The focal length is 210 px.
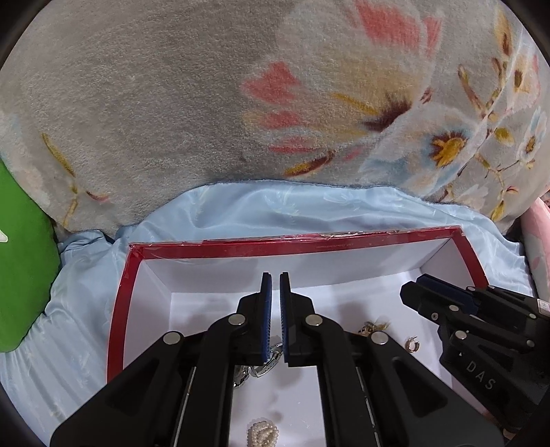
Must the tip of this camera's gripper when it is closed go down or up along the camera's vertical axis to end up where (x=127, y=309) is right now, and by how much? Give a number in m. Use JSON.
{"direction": "down", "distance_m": 0.027}

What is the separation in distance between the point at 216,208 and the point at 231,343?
0.18 m

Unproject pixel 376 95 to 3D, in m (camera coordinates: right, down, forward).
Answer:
(0.091, -0.114, 0.148)

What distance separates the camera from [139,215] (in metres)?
0.23

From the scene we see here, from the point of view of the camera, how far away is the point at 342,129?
7.13 inches

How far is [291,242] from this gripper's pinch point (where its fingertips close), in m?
0.03

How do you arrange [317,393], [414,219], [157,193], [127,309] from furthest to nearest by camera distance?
1. [414,219]
2. [157,193]
3. [317,393]
4. [127,309]

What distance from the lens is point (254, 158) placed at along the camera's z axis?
0.672ft

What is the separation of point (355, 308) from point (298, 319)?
0.15 meters

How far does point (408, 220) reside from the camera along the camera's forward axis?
0.24m

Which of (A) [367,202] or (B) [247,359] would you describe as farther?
(A) [367,202]

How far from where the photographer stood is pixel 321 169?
22.6 centimetres

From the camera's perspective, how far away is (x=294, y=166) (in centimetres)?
21.8

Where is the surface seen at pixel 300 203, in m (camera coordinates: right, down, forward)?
(0.029, -0.022, 0.236)

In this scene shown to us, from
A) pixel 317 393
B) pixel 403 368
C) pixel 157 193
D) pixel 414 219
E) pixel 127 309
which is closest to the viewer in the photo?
pixel 403 368

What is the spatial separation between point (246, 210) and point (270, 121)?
10.1cm

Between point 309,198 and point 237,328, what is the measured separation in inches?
7.48

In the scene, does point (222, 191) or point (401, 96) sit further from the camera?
point (222, 191)

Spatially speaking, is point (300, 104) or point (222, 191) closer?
point (300, 104)

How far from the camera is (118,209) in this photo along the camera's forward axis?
0.713ft

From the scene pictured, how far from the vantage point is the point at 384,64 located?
0.394ft

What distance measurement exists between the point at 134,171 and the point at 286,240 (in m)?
0.17

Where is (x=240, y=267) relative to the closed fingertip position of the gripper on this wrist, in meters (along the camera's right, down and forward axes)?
(-0.027, 0.001, 0.038)

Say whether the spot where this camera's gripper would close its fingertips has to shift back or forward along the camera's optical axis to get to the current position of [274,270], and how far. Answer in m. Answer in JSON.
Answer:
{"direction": "forward", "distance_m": 0.049}

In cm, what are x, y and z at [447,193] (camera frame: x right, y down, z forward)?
(32.4, -5.6, 29.8)

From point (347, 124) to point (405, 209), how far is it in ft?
0.52

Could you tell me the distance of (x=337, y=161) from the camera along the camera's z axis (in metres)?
0.22
